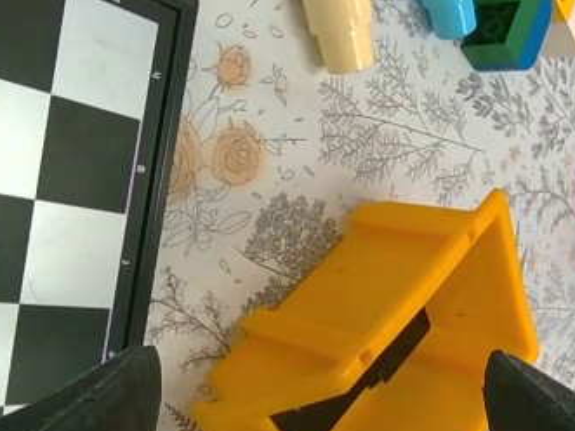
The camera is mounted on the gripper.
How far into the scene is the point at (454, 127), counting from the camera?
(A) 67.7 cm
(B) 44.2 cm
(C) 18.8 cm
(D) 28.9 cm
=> (B)
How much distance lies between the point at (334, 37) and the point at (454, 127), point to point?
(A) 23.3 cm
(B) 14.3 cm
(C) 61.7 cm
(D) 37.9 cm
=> (B)
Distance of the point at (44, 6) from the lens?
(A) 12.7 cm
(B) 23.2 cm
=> (B)
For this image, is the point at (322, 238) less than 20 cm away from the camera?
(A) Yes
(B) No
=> (B)
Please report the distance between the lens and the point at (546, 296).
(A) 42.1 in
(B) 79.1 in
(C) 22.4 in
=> (C)
